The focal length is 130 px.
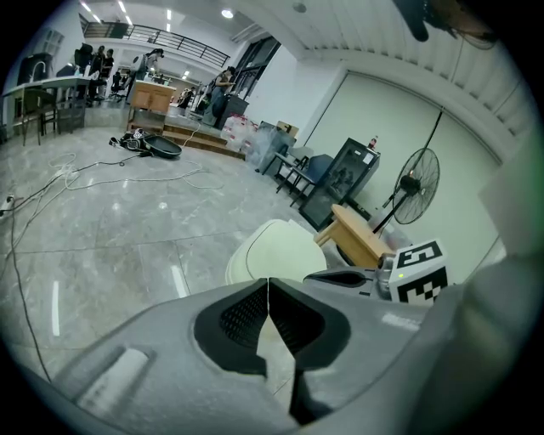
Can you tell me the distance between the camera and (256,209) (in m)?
1.185

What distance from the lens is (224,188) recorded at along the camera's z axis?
1203mm

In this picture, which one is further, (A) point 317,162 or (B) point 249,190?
(A) point 317,162

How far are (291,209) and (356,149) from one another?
99.9 cm

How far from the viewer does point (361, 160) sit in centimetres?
106.2

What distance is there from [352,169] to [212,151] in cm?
202.6

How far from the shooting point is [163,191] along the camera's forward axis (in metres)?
0.754

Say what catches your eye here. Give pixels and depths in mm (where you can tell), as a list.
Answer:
- fan [416, 188]
- black cabinet [343, 177]: 1212 mm

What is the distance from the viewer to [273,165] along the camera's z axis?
2.207m

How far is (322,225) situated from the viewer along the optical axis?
1420 millimetres

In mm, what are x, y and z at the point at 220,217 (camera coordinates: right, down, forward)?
(-332, 12, 862)

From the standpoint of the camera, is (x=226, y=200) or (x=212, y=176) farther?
(x=212, y=176)

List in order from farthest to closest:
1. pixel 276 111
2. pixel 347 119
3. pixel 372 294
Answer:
pixel 276 111, pixel 347 119, pixel 372 294

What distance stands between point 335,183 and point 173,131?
2435mm

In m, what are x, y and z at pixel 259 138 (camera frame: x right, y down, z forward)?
(-0.152, -1.366, 2.037)

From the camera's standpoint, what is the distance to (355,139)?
164.1 centimetres

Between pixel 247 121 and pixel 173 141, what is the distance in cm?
150.9

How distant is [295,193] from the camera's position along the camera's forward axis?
222.4 cm
